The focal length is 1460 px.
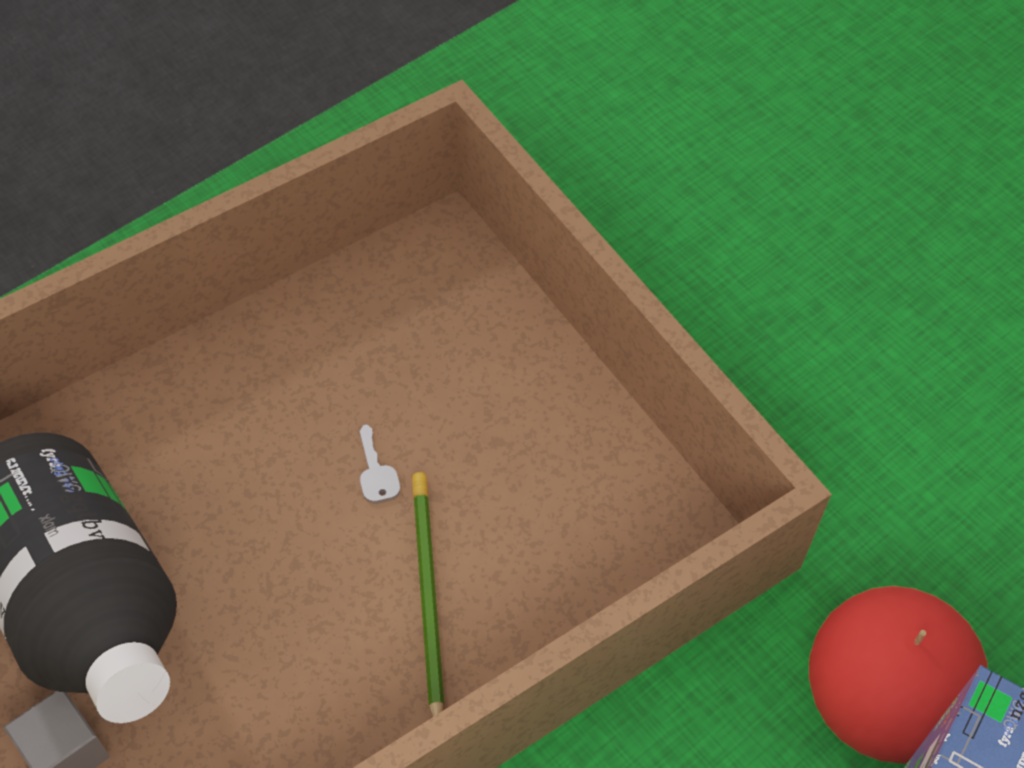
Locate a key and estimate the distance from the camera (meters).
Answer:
(377, 474), 0.727 meters

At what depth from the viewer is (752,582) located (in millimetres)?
677

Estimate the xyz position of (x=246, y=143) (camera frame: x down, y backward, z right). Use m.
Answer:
(-0.276, -1.682, -0.305)

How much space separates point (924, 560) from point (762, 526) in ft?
0.397

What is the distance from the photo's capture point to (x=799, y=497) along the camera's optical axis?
645 mm

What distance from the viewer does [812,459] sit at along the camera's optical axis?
742 mm

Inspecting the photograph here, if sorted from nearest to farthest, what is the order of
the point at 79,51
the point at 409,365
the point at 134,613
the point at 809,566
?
the point at 134,613 < the point at 809,566 < the point at 409,365 < the point at 79,51

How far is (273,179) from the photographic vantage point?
740mm

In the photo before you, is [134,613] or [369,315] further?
[369,315]

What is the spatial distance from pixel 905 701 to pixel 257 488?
32.3 cm

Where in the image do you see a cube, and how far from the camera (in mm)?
(56, 735), 626 mm

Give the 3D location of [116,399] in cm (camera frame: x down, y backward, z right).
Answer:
(0.8, -75.2, -20.3)

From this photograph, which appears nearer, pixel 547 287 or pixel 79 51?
pixel 547 287

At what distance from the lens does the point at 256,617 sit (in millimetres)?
688

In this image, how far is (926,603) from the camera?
62.9 cm

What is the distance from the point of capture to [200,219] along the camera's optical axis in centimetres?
72.5

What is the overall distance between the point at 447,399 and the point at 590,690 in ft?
0.586

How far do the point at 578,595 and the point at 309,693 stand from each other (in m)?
0.134

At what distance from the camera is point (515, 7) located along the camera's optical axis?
36.06 inches
